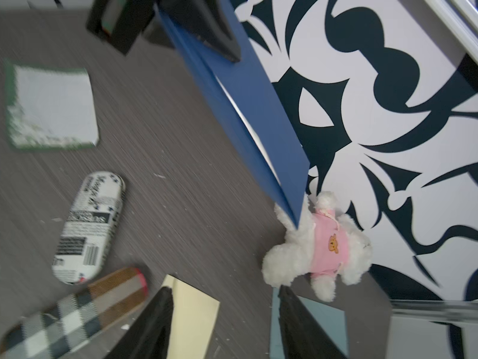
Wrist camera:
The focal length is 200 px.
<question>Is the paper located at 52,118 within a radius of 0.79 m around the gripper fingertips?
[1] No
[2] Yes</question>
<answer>[2]</answer>
